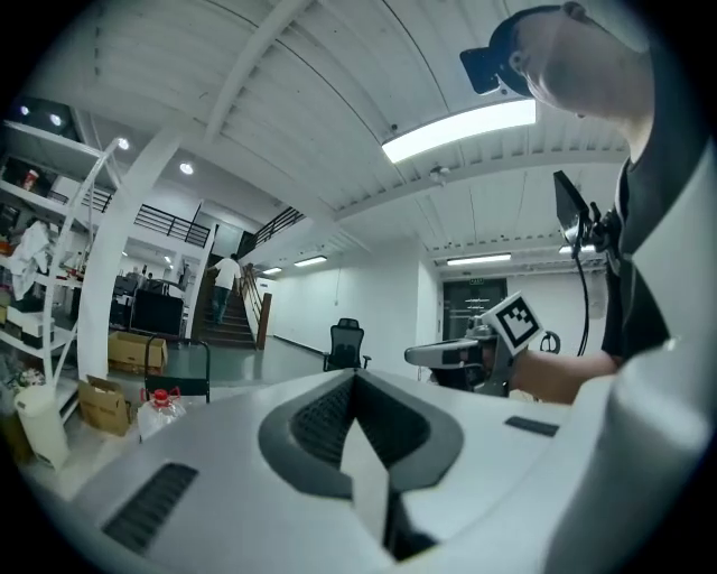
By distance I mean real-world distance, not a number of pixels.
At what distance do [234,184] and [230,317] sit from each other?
16.793 feet

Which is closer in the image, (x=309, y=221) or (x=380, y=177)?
(x=380, y=177)

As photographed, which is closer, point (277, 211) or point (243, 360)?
point (243, 360)

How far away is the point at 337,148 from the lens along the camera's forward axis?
153.4cm

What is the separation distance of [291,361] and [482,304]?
16.914 ft

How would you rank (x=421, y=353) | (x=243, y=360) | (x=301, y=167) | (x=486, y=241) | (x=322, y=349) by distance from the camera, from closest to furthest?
(x=421, y=353)
(x=301, y=167)
(x=243, y=360)
(x=486, y=241)
(x=322, y=349)

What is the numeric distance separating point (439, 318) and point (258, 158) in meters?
5.374

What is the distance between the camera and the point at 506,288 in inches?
153.26

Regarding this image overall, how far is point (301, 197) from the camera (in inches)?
86.69

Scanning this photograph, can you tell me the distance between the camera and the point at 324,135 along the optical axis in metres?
1.376

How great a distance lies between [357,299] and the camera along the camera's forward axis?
142.96 inches

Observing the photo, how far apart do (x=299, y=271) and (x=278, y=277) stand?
1.333 metres

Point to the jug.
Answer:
[160, 409]

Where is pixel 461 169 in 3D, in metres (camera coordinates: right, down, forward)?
(1.168, -1.305, 1.494)

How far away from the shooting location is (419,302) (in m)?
2.920

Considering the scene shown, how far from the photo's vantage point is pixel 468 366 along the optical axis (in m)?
0.192

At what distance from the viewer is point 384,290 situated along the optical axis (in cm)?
327.8

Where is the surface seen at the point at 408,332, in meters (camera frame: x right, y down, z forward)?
(0.896, 0.795, 2.797)
